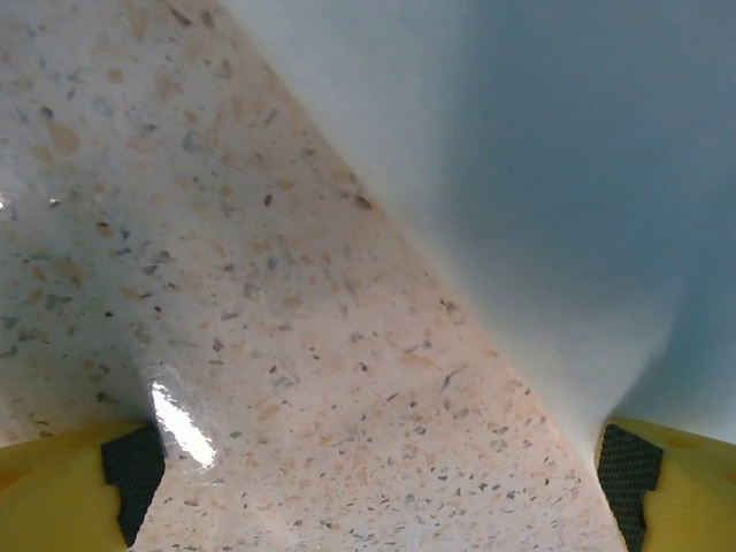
Give me the range from the camera to the spot at column 688, row 418.
[A] 25.4cm
[B] 12.6cm
[C] 51.3cm
[D] 6.2cm

[B]

Which is nearest the camera out of the spot at column 317, row 282 and the spot at column 293, row 464?
[A] the spot at column 317, row 282
[B] the spot at column 293, row 464

[A]

Taking 12cm as the threshold, is the spot at column 345, row 29 beyond it from the camera?
[A] Yes
[B] No

[B]

Using depth, how far is the spot at column 688, row 418 from the spot at column 345, row 29?
[A] 27.1cm
[B] 13.6cm
[C] 54.1cm

[B]

